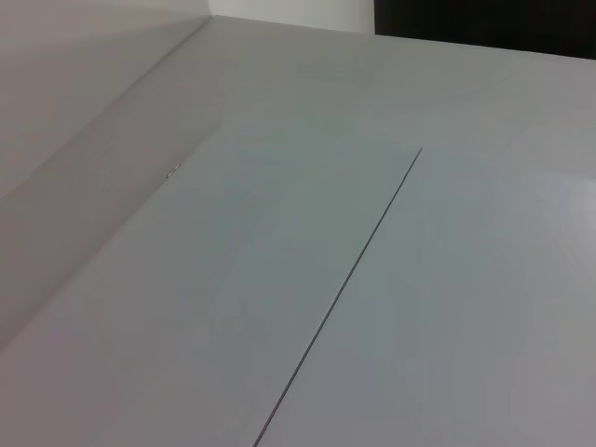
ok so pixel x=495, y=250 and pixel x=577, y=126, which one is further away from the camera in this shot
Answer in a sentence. Of pixel x=495, y=250 and pixel x=577, y=126, the one with the larger depth is pixel x=577, y=126.
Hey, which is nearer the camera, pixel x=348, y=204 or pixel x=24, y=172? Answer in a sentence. Measured from the camera, the closer of pixel x=348, y=204 and pixel x=24, y=172 is pixel x=348, y=204.
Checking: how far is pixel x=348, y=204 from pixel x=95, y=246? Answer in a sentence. A straight line from pixel x=348, y=204 to pixel x=95, y=246 would be 40.6 cm long.
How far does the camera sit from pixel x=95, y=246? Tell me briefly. Along the camera's viewing axis, pixel x=95, y=246 is 90.4 cm out.
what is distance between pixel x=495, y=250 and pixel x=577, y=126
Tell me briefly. The estimated distance from pixel x=577, y=126 to pixel x=495, y=250 is 32.0 cm.
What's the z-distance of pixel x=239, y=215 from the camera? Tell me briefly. Looking through the camera, pixel x=239, y=215 is about 90.5 cm away.
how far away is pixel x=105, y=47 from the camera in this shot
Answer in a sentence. The distance between the camera and pixel x=105, y=47 comes out to 116.5 cm.
